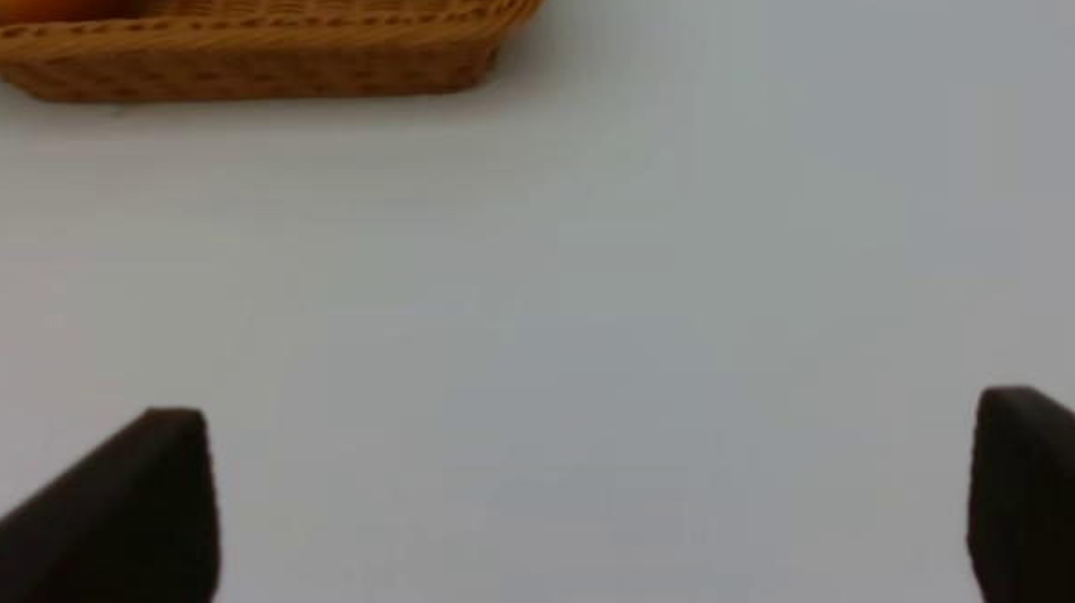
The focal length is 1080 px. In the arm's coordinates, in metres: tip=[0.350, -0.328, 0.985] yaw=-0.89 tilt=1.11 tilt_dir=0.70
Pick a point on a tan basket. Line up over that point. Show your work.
Tan basket: pixel (291, 24)
Going straight down, the gripper lands: below the image
Gap right in the image: about -0.130 m
Gap up in the image: about 0.320 m
Image right, in the arm's axes = (cos(yaw), sin(yaw)) = (cos(-0.89), sin(-0.89)) = (0.629, -0.777)
Image up, in the arm's axes = (-sin(yaw), cos(yaw)) = (0.777, 0.629)
Move = gap right * image right + gap up * image up = -0.130 * (0.629, -0.777) + 0.320 * (0.777, 0.629) = (0.167, 0.302) m
Goal = tip + move = (0.350, -0.328) + (0.167, 0.302) = (0.517, -0.026) m
Distance to move = sqrt(0.167^2 + 0.302^2) = 0.345 m
Lined up before moving (within 0.02 m)? 0.345 >= 0.02, so no
